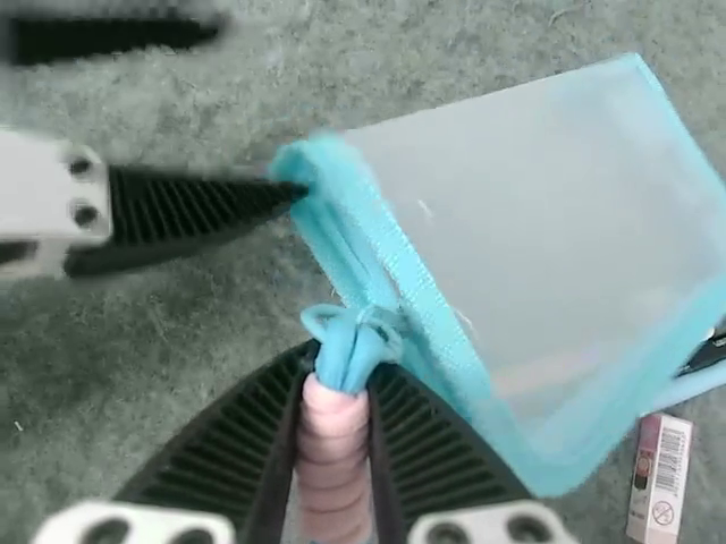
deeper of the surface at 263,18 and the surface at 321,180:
The surface at 263,18.
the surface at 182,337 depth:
233 millimeters.
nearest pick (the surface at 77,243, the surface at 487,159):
The surface at 77,243.
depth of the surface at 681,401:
258 millimeters.
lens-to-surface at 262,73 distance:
260 millimeters.
